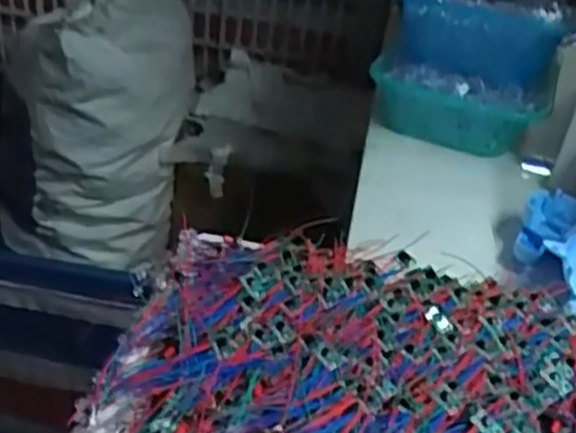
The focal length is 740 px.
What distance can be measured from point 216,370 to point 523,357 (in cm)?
17.6

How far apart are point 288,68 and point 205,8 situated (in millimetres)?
178

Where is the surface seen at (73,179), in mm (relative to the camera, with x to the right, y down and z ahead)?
(-319, -56, 1080)

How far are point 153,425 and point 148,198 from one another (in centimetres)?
78.7

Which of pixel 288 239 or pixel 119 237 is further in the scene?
pixel 119 237

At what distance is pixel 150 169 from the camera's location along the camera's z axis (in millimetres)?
1101

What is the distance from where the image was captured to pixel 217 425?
38.3 cm

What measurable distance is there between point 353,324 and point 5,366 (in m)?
0.813

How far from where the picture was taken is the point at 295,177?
118.9cm

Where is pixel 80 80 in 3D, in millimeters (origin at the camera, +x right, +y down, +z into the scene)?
(-270, -176, 945)

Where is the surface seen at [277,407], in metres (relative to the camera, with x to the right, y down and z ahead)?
(-0.006, 0.101, 0.391)

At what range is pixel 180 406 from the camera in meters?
0.381

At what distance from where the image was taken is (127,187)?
110.6 cm

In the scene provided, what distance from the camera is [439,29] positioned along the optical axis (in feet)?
2.363

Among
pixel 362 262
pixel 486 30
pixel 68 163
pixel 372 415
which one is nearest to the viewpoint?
pixel 372 415

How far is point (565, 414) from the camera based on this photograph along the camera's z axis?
401mm

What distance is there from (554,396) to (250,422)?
167mm

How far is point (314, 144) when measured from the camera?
46.07 inches

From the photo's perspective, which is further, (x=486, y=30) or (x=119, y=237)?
(x=119, y=237)

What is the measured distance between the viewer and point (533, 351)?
0.431m

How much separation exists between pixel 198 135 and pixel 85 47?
0.788 ft

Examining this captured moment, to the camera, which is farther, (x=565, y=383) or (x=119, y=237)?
(x=119, y=237)

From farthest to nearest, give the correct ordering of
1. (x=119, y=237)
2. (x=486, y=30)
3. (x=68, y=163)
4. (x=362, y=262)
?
(x=119, y=237) → (x=68, y=163) → (x=486, y=30) → (x=362, y=262)
